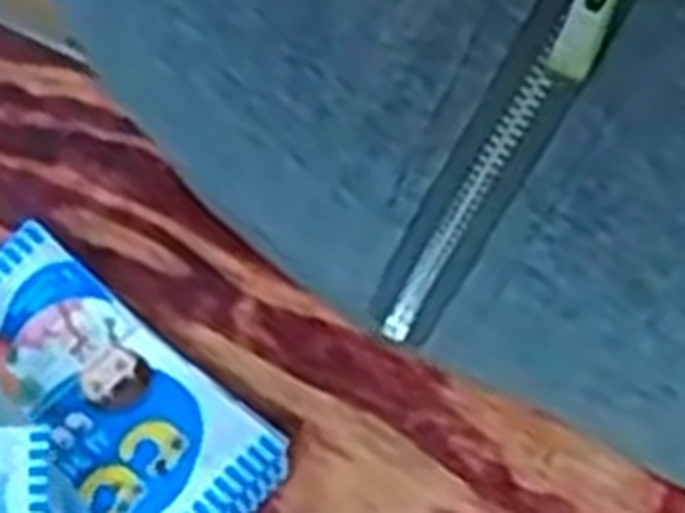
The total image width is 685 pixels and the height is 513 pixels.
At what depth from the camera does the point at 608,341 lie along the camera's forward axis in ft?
0.899

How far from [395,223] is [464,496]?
209 millimetres

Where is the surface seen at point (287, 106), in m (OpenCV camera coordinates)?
(-0.010, -0.027, 0.283)

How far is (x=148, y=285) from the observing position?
1.619 feet

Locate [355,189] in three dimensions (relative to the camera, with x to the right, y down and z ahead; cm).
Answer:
(0.2, -1.2, 28.6)

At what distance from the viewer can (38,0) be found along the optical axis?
1028 millimetres

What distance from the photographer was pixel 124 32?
29.8cm

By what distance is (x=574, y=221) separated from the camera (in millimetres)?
265

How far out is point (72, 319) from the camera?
1.524 ft

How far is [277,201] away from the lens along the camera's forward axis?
30.6 cm

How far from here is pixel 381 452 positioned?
47.8 cm

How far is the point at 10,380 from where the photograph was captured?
460 millimetres

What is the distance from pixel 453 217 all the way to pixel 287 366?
220 millimetres

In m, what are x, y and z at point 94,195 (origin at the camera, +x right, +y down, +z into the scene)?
(-0.080, -0.020, 0.506)

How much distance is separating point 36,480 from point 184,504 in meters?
0.055
